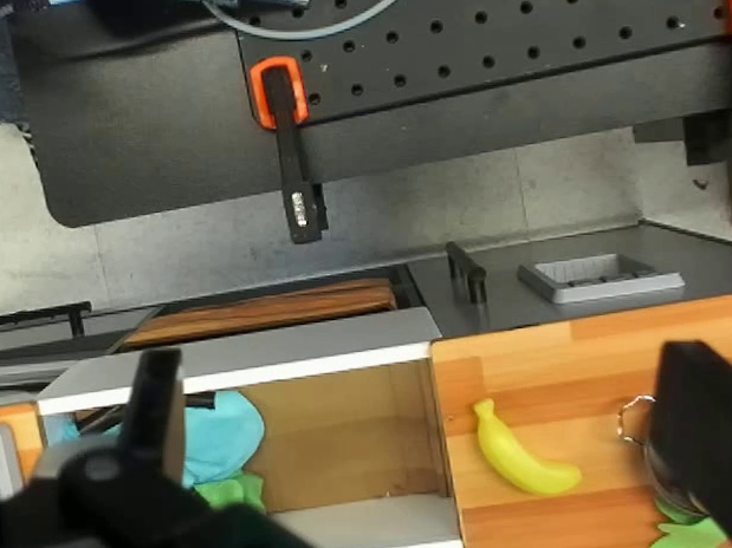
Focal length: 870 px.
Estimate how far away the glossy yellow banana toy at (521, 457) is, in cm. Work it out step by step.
Physical span ≈ 8.2 cm
Opposite edges: (477, 423), (565, 491)
Span in pixels = sqrt((565 - 477)^2 + (491 - 423)^2) = 111 px
Distance from the camera = focal length * physical span / span in pixels = 870 * 8.2 / 111 = 64.3 cm
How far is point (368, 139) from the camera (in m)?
0.55
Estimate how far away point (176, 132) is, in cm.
55.7
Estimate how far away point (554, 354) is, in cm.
67.0
